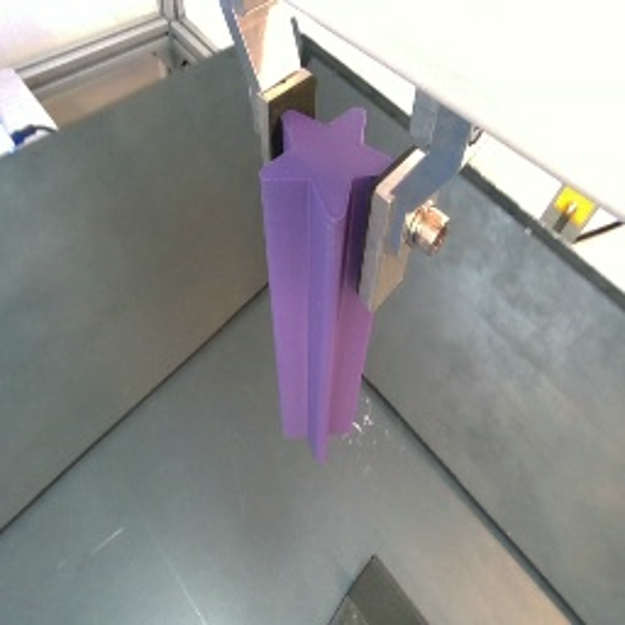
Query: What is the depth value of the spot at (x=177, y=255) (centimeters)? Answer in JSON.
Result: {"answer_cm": 41.5}
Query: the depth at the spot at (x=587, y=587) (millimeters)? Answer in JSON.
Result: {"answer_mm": 363}
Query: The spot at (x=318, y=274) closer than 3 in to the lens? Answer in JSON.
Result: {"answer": false}
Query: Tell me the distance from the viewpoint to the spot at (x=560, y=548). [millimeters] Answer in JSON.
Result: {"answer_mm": 371}
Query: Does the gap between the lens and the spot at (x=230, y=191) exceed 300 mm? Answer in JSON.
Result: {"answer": true}
